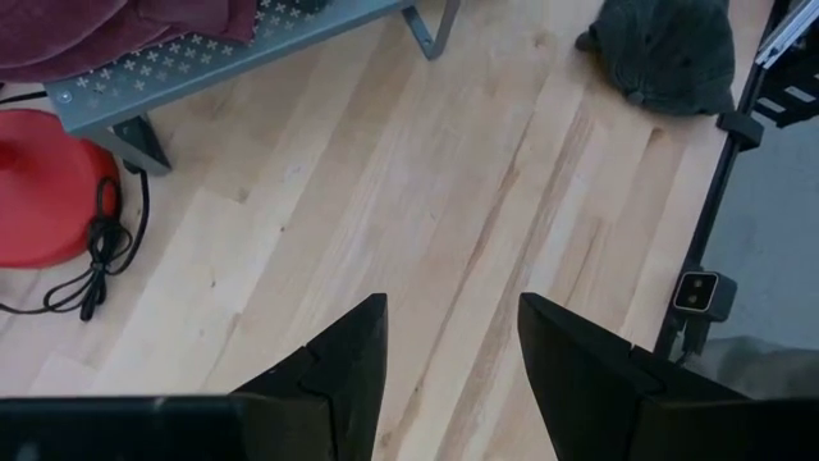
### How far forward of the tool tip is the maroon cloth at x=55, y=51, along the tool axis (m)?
Roughly 0.187 meters

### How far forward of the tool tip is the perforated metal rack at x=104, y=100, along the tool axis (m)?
Roughly 0.202 meters

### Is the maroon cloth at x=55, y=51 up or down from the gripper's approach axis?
Up

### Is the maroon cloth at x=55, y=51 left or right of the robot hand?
Left

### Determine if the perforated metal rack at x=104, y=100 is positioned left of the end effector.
Yep

